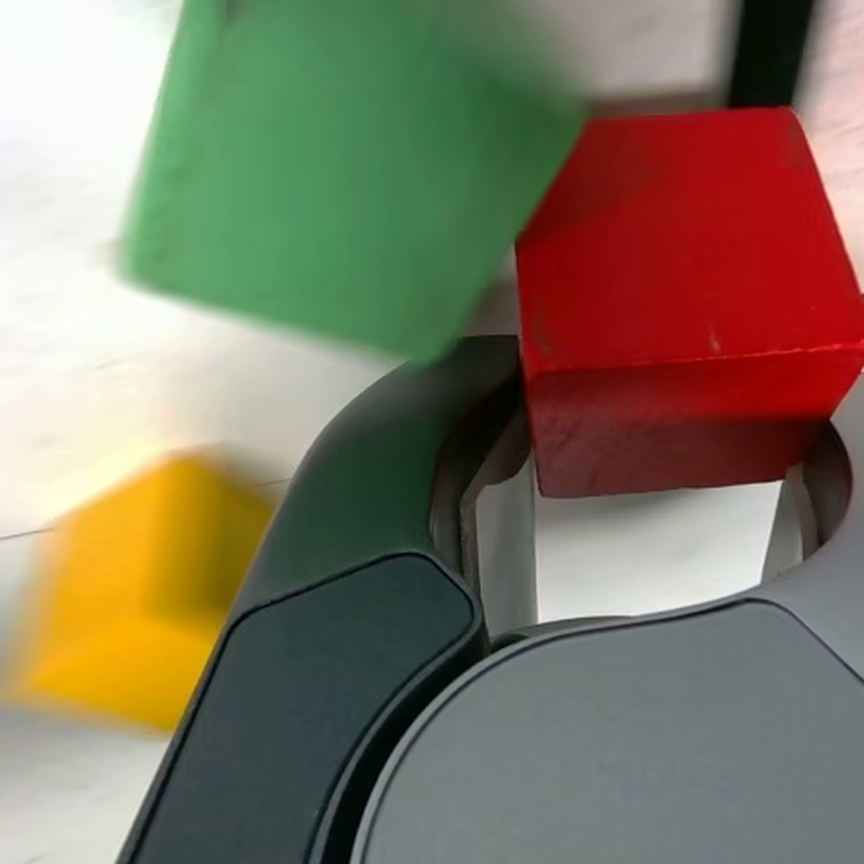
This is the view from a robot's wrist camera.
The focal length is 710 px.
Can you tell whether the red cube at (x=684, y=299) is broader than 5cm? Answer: no
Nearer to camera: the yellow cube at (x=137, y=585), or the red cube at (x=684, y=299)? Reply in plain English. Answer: The red cube is nearer.
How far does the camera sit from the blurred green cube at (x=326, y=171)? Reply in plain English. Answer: Roughly 7.6cm from the viewpoint.
